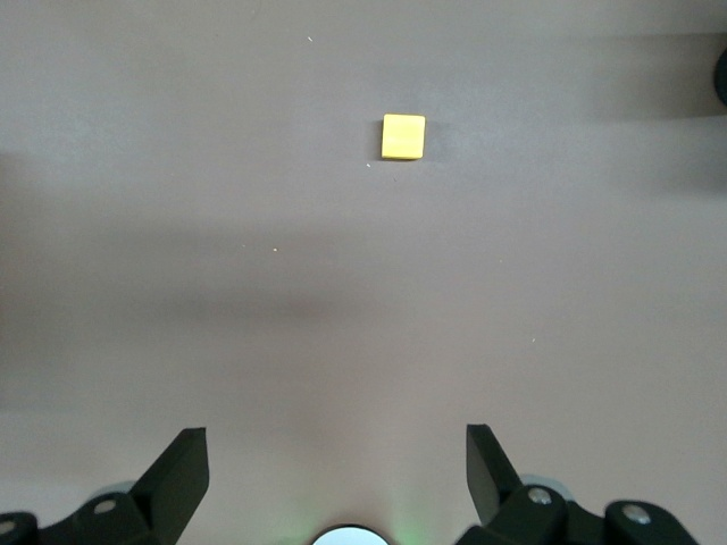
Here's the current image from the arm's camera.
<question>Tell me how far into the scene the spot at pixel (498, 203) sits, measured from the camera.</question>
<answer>59.0 cm</answer>
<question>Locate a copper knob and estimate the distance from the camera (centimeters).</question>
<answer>The camera can't see the copper knob from here.</answer>
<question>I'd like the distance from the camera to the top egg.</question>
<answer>This photo doesn't show any top egg.</answer>
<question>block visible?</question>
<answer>Yes</answer>
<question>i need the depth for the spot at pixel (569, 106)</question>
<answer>56.1 cm</answer>
